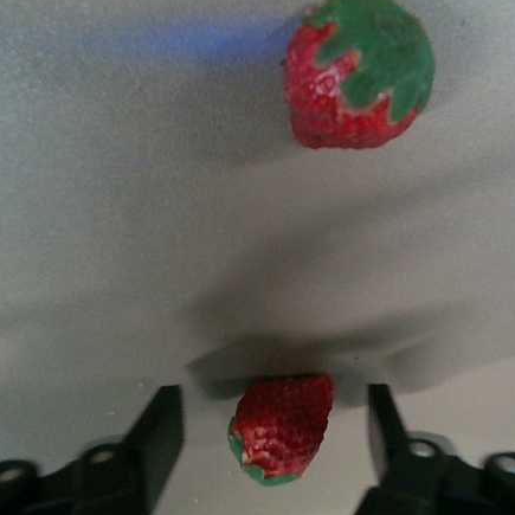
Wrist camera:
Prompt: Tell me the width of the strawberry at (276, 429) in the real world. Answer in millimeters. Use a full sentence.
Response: The strawberry at (276, 429) is approximately 29 mm in width.

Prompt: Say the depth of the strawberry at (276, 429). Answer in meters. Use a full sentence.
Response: The range from the camera to the strawberry at (276, 429) is 0.143 m.

